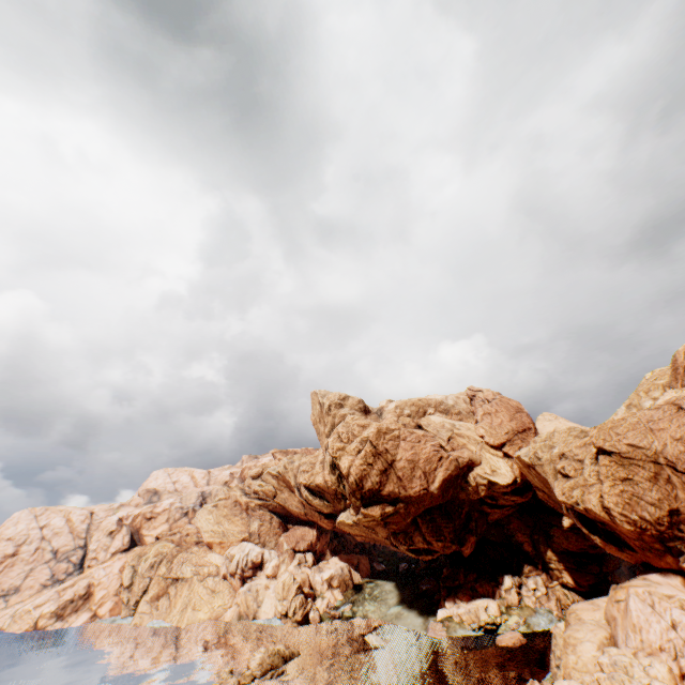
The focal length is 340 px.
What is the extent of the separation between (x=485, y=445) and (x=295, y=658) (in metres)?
45.5

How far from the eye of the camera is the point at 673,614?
96.9ft

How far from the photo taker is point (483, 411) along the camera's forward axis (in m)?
69.9

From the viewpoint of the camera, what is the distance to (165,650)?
58812mm

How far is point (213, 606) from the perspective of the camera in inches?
3044

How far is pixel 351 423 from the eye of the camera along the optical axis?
211 feet

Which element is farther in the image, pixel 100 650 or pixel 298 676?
pixel 100 650

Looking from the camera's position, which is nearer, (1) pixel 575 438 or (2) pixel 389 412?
(1) pixel 575 438

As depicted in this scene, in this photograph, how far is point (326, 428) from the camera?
6900 cm

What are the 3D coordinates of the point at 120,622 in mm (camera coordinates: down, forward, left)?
(64405, 78812, 51105)

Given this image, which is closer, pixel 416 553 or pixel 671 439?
pixel 671 439

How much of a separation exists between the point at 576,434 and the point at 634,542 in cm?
1707

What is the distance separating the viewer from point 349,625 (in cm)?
6400

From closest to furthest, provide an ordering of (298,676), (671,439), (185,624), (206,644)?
(671,439)
(298,676)
(206,644)
(185,624)

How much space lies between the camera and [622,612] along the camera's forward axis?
30094 millimetres

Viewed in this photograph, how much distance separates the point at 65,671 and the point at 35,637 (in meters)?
31.4

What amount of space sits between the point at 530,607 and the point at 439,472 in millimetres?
29675

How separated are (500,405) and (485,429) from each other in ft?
22.9

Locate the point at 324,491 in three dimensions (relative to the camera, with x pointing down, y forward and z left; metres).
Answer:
(33.51, 76.88, 3.96)

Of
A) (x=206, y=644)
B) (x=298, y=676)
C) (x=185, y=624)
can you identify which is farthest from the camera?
(x=185, y=624)

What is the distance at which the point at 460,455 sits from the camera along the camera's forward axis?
59.7 meters

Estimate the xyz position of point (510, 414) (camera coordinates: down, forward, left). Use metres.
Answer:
(14.24, 67.50, -33.01)

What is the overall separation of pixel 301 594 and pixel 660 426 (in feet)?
222
